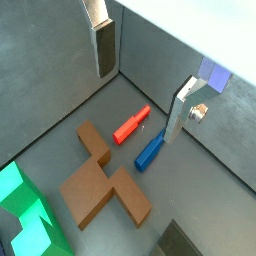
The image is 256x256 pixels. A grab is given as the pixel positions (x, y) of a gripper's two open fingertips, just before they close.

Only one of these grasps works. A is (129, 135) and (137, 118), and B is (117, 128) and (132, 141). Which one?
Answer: B

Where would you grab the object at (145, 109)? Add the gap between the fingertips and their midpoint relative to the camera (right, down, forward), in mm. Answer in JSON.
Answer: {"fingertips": [[124, 120], [138, 136]], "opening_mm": 45, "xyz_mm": [14, -1, 347]}

